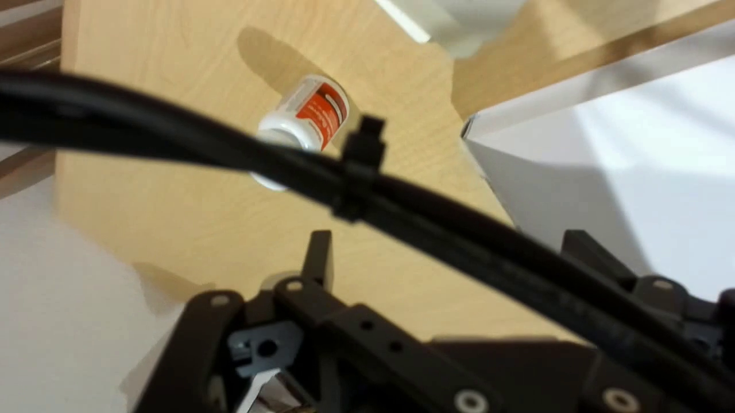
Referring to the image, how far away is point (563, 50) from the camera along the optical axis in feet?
0.829

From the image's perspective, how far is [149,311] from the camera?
38.50 inches

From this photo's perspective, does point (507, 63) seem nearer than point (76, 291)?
Yes

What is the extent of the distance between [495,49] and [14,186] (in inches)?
40.04

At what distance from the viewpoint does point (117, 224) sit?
31.77 inches

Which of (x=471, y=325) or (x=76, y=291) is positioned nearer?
(x=471, y=325)

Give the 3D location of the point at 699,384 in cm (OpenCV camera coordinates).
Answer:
(6.1, 3.3, 7.8)

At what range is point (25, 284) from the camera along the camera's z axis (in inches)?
33.85

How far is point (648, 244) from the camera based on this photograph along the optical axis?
31.1cm

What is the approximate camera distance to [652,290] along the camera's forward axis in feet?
0.379

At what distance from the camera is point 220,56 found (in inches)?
14.82

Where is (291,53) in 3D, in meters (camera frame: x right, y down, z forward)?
(-0.063, -0.125, 0.340)

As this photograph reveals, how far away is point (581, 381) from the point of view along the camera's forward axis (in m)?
0.084

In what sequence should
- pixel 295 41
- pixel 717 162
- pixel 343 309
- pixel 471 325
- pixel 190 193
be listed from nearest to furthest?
1. pixel 343 309
2. pixel 717 162
3. pixel 295 41
4. pixel 471 325
5. pixel 190 193

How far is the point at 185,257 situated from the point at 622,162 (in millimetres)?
729

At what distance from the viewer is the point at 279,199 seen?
1.663ft

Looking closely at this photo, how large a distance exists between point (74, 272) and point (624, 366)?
1.090 m

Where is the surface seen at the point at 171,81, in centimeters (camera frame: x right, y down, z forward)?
(-20.2, -12.9, 43.0)

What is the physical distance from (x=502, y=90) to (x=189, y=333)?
25.6cm

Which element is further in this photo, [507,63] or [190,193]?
[190,193]

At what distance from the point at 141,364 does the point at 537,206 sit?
37.38 inches

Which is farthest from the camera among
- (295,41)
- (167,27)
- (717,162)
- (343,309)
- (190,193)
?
(190,193)

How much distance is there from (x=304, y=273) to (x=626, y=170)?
0.805 feet
